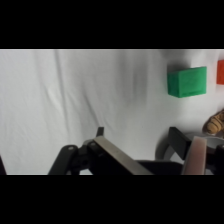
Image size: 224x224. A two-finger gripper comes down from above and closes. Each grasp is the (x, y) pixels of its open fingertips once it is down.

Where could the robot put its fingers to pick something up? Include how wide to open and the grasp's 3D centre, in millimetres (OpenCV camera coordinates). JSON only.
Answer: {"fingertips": [[183, 98], [186, 65]], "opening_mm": 73, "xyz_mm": [165, -71, 274]}

